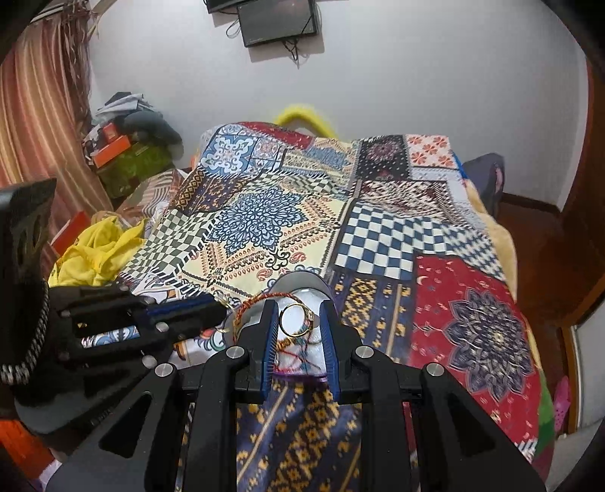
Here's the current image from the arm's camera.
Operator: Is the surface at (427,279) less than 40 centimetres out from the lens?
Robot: yes
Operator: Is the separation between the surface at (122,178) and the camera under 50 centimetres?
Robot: no
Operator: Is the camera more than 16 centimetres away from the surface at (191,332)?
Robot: no
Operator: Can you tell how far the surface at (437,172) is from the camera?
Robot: about 46.1 centimetres
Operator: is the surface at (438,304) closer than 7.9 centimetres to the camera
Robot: no
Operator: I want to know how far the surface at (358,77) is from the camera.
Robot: about 93.0 centimetres
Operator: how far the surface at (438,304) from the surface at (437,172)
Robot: about 42.0 centimetres
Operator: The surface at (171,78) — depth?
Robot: about 107.0 centimetres
